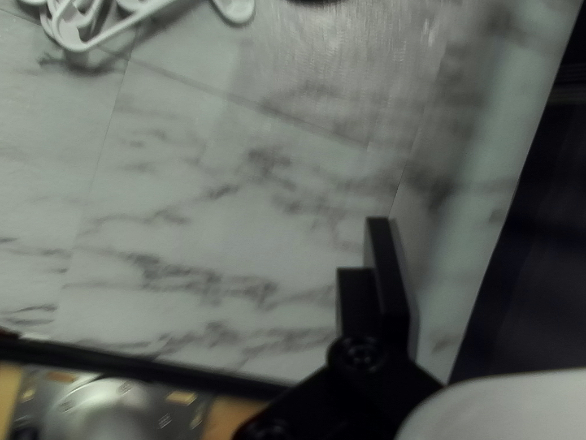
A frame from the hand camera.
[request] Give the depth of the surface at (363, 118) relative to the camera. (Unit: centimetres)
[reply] It's 66.0 centimetres away.
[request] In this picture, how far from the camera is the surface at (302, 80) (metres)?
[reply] 0.628 metres from the camera.
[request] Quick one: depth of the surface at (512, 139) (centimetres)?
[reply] Depth: 74.0 centimetres.
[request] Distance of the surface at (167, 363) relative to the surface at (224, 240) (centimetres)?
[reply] 13.7 centimetres
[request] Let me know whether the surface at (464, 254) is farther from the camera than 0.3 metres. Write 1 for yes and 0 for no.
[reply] 1
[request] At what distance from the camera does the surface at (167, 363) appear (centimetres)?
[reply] Maybe 60.7 centimetres.
